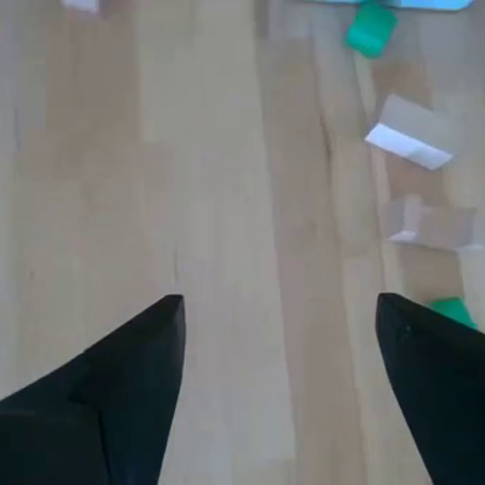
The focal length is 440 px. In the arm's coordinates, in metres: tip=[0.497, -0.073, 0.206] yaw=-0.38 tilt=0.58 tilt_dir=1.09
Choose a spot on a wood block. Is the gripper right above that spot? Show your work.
Wood block: pixel (411, 134)
Spot straight below the gripper: (233, 328)
Offset right in the image ≈ 0.129 m
Offset up in the image ≈ 0.140 m
Image right, in the arm's axes = (cos(yaw), sin(yaw)) = (cos(-0.38), sin(-0.38)) = (0.929, -0.371)
Image up, in the arm's axes = (-sin(yaw), cos(yaw)) = (0.371, 0.929)
Move = offset right × image right + offset up × image up = 0.129 × (0.929, -0.371) + 0.140 × (0.371, 0.929) = (0.172, 0.082) m
Goal = tip + move = (0.497, -0.073) + (0.172, 0.082) = (0.669, 0.009) m
Length of the move = √(0.172² + 0.082²) = 0.191 m
Lined up (within 0.02 m)? 0.191 ≥ 0.02, so no
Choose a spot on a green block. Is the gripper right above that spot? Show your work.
Green block: pixel (369, 33)
Spot straight below the gripper: (233, 328)
Offset right in the image ≈ 0.107 m
Offset up in the image ≈ 0.232 m
Image right, in the arm's axes = (cos(yaw), sin(yaw)) = (cos(-0.38), sin(-0.38)) = (0.929, -0.371)
Image up, in the arm's axes = (-sin(yaw), cos(yaw)) = (0.371, 0.929)
Move = offset right × image right + offset up × image up = 0.107 × (0.929, -0.371) + 0.232 × (0.371, 0.929) = (0.185, 0.176) m
Goal = tip + move = (0.497, -0.073) + (0.185, 0.176) = (0.682, 0.103) m
Length of the move = √(0.185² + 0.176²) = 0.255 m
Lined up (within 0.02 m)? 0.255 ≥ 0.02, so no
